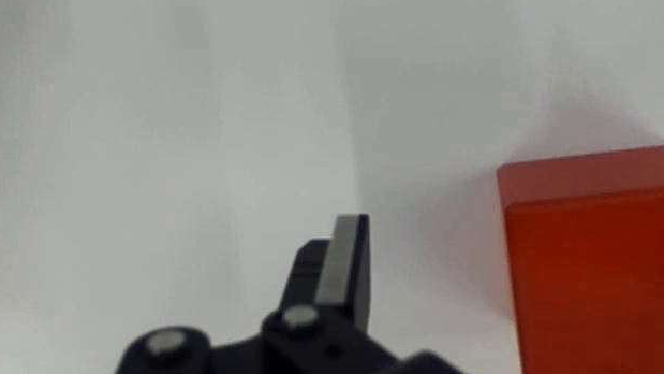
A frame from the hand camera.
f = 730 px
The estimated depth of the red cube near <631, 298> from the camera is 15.4 centimeters.
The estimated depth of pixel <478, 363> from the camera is 21.8 centimeters.
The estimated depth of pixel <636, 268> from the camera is 15.3 centimeters.
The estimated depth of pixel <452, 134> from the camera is 20.4 centimeters.
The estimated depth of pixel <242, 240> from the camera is 22.3 centimeters.
